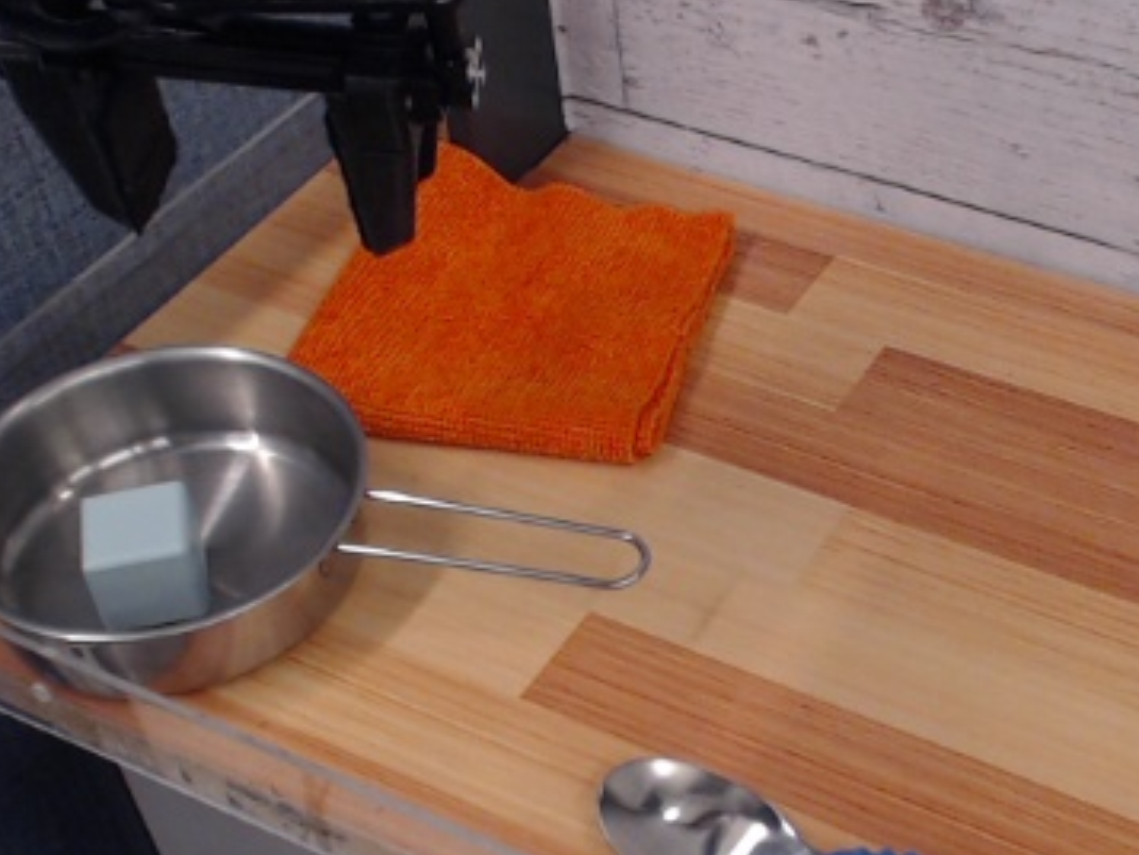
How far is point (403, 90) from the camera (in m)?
0.37
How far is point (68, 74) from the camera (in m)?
0.37
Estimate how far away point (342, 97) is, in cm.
36.6
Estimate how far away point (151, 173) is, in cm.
41.1
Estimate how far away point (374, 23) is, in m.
0.37
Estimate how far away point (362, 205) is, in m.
0.39
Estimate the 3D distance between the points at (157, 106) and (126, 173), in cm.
2.1
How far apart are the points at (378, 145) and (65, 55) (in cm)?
6.1
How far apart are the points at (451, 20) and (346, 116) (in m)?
0.03
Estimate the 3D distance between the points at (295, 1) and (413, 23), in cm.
2.4
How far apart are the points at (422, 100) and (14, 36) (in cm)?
7.7
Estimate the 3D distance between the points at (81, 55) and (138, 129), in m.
0.03
